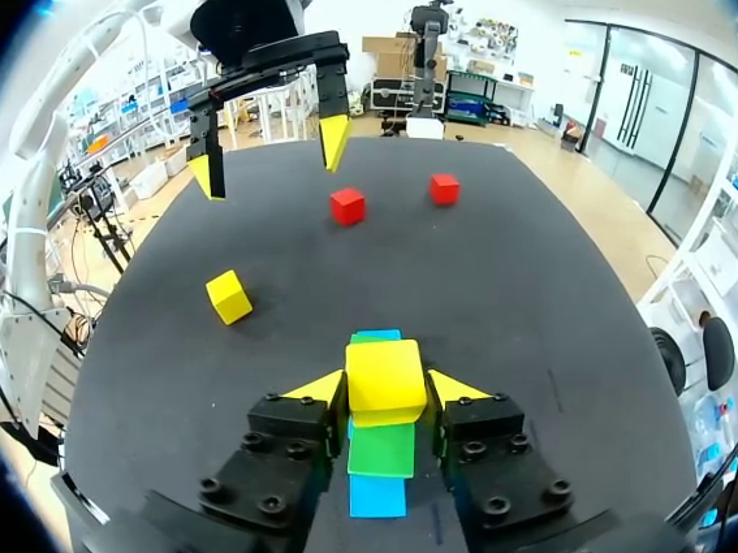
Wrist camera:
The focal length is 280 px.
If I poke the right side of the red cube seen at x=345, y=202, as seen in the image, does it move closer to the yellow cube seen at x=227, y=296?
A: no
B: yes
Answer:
B
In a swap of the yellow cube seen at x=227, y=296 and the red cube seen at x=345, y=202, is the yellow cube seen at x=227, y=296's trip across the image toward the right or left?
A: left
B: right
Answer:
B
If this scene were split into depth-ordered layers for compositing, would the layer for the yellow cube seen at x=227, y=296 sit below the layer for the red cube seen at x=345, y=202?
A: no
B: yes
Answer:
A
